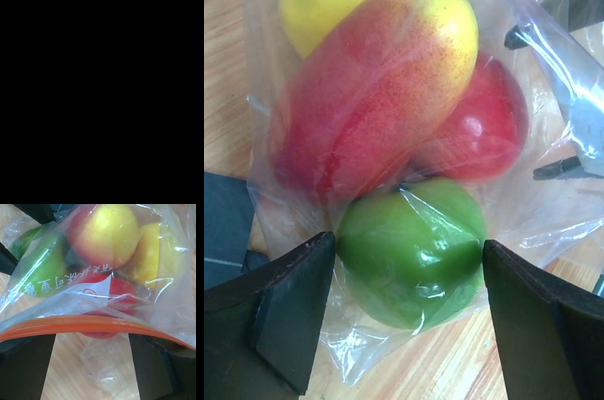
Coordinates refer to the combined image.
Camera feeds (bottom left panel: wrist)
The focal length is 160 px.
What is the separation between the fingertips and the white label near <102, 288>?
4.1 cm
